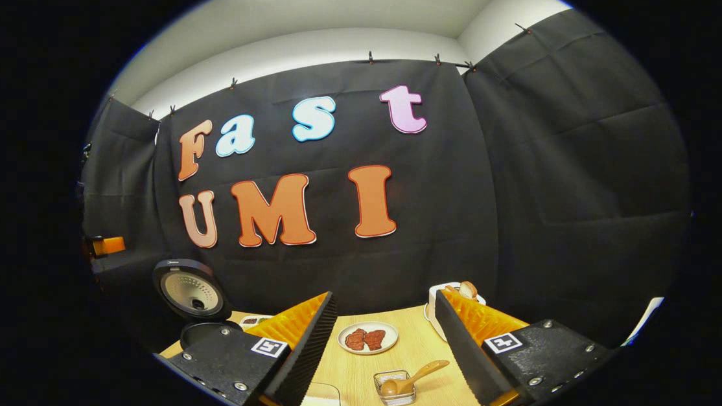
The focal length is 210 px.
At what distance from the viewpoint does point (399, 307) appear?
77.8 centimetres

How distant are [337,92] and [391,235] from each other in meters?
0.724

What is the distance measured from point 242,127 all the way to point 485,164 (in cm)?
110.9

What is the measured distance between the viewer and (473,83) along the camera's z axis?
2.569 feet

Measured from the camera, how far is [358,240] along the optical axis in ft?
2.565

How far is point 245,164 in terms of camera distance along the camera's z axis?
30.47 inches

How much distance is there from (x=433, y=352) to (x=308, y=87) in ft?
3.924

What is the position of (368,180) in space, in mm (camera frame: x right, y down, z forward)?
(28, -97, 785)

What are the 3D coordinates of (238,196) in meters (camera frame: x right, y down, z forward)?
(-0.516, -0.029, 0.765)

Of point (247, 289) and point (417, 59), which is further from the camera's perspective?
point (417, 59)

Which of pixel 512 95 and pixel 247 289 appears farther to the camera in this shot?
pixel 247 289

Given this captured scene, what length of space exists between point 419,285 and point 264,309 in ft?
2.377

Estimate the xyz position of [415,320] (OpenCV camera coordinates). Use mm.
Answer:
(179, 471, 604)

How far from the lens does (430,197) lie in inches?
31.00

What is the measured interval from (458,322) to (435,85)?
41.18 inches

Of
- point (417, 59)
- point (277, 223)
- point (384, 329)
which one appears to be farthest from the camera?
point (417, 59)

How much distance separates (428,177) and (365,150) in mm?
276

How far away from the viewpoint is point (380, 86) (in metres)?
0.794

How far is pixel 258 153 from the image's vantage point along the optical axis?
30.53 inches

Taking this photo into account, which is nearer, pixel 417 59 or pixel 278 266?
pixel 278 266

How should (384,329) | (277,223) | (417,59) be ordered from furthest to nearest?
(417,59) > (277,223) > (384,329)

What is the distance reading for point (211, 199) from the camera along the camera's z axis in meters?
0.770

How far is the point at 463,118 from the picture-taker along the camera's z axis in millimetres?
790
